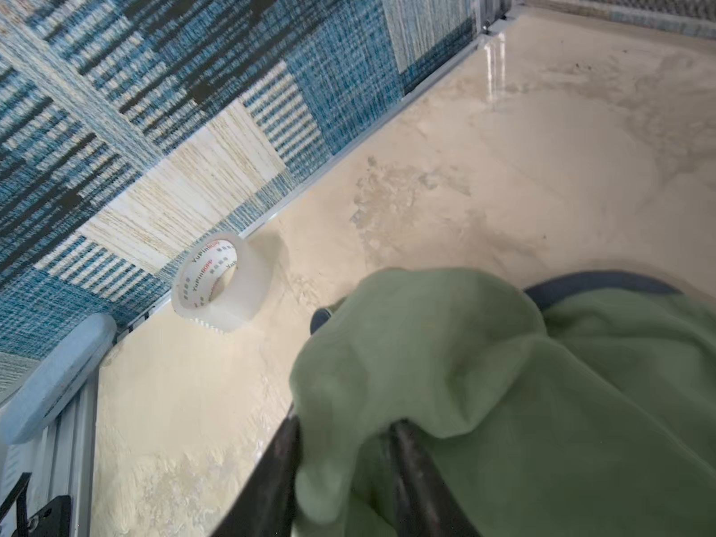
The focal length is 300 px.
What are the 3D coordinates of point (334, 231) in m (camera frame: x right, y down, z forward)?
(-0.027, -0.039, 0.336)

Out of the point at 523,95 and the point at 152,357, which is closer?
the point at 523,95

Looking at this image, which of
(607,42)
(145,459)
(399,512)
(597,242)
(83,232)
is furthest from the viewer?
(83,232)

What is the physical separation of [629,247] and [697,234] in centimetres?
3.7

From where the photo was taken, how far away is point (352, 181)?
1.182 ft

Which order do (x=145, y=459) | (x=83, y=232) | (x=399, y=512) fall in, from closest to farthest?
(x=399, y=512)
(x=145, y=459)
(x=83, y=232)

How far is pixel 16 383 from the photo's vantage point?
1.443 ft

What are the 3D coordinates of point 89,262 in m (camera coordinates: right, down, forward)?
(-0.361, -0.008, 0.389)

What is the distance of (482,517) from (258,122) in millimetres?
417

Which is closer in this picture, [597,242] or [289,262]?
[597,242]

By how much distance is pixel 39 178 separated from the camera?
1.018 feet

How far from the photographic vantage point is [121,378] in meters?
0.356

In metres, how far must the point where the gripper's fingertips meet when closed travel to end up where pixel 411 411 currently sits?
0.024

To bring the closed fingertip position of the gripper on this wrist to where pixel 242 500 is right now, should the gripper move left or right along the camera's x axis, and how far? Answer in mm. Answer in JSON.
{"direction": "left", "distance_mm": 19}

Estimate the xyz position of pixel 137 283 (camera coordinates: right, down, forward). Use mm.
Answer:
(-333, 21, 441)

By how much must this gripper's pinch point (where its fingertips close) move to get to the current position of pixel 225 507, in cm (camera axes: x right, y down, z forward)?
(-10.3, 13.3, 14.9)

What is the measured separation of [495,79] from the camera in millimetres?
349

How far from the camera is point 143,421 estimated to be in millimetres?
314

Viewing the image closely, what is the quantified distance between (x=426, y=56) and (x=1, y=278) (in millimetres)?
627

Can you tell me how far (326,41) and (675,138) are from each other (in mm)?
354

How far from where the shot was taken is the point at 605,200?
0.244 m

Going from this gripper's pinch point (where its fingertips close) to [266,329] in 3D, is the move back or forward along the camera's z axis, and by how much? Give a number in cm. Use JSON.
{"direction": "forward", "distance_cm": 21.5}

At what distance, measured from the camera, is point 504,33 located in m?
0.380

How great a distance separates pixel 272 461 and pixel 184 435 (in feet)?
0.930

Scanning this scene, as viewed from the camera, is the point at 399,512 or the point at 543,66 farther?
the point at 543,66

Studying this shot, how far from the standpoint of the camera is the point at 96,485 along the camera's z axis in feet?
0.983

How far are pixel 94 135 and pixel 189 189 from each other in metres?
0.107
